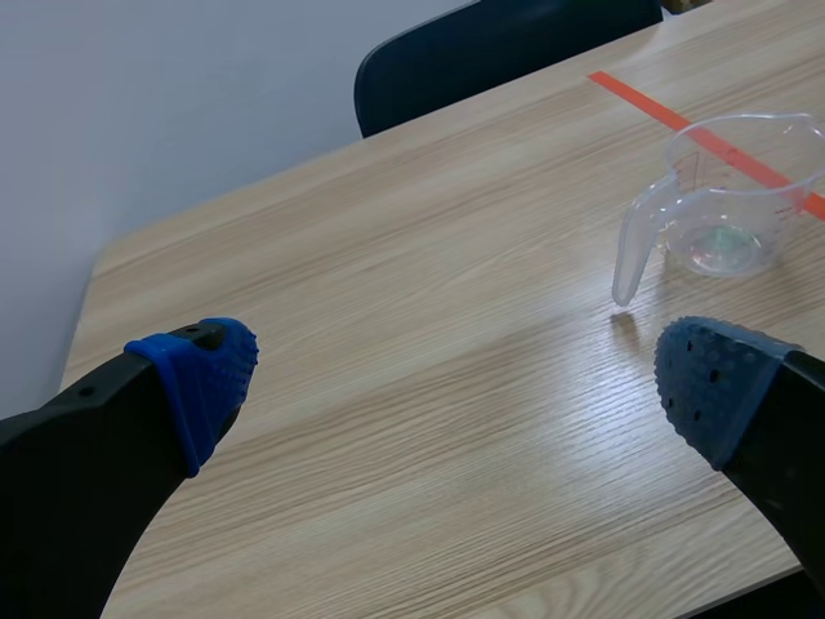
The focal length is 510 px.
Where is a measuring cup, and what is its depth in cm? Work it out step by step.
Location: (743, 170)
Edge pixels: (696, 123), (733, 275)
Size in pixels = √((733 - 696)² + (275 - 123)²) = 156 px
Actual size ≈ 11.3 cm
Distance from the camera = focal length · actual size / size in pixels = 510 · 11.3 / 156 = 36.9 cm
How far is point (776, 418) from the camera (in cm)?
7.7
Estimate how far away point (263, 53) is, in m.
0.79
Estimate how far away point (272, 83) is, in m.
0.82
